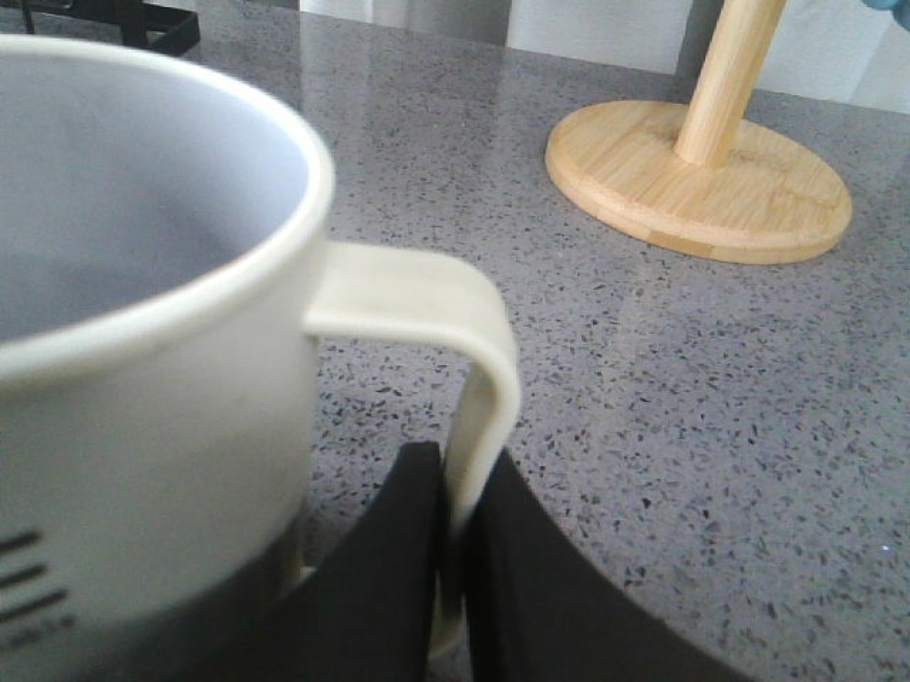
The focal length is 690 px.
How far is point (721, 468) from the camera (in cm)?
18.0
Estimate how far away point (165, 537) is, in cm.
7.0
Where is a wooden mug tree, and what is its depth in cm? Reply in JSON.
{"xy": [697, 181], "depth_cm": 28.7}
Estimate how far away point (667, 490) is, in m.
0.172
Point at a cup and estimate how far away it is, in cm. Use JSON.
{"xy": [124, 269], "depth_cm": 10.9}
